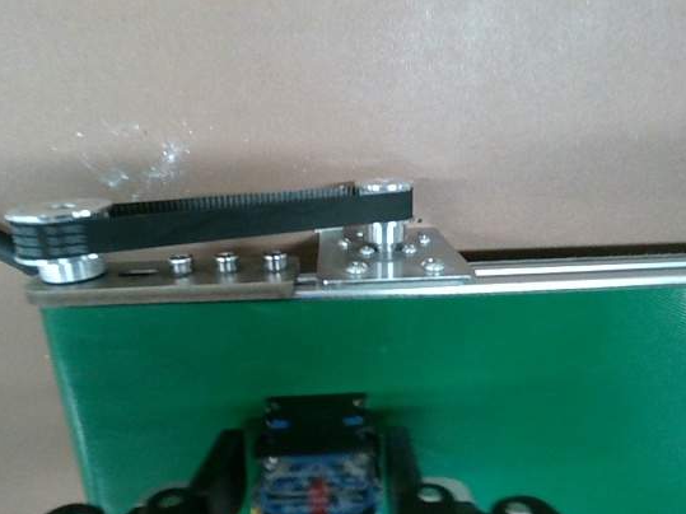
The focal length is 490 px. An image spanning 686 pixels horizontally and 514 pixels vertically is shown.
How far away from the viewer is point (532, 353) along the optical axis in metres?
0.15

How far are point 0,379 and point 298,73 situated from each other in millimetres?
193

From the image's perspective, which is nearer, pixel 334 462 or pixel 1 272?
pixel 334 462

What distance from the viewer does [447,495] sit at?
0.11m

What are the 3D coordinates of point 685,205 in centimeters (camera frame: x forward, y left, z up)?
(21.6, -15.1, 2.3)

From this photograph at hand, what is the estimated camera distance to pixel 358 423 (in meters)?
0.15

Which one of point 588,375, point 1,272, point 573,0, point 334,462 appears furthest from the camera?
point 1,272

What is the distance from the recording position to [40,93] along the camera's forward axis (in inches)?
7.51

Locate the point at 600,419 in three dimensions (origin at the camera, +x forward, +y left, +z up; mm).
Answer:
(163, -86, -55)

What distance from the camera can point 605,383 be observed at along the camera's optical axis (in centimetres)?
15.9

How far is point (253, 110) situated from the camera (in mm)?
196

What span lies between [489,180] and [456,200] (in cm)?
1.6

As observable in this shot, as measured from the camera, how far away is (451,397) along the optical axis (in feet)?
0.52

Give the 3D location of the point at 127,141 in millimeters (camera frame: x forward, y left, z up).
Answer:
(198, 86, 46)

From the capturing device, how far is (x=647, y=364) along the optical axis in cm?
15.7

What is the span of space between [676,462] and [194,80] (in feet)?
0.74

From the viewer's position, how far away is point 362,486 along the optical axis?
0.13 m

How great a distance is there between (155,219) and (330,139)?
82 mm

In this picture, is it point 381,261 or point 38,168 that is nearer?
point 381,261

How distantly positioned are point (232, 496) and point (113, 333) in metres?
0.06

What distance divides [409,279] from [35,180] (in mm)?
158

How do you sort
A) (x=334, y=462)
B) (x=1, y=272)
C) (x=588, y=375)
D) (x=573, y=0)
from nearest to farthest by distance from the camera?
1. (x=334, y=462)
2. (x=588, y=375)
3. (x=573, y=0)
4. (x=1, y=272)

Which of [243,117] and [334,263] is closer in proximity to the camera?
[334,263]
